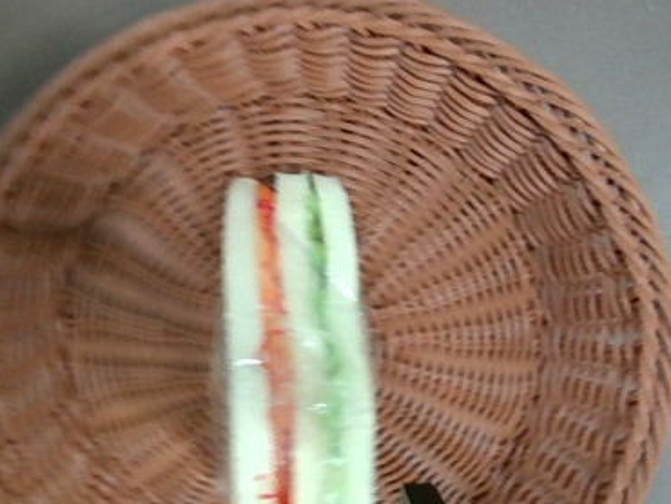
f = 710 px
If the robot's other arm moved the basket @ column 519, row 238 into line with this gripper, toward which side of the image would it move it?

left

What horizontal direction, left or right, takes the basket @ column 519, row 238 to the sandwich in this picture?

left

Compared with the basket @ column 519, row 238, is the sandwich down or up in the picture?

down

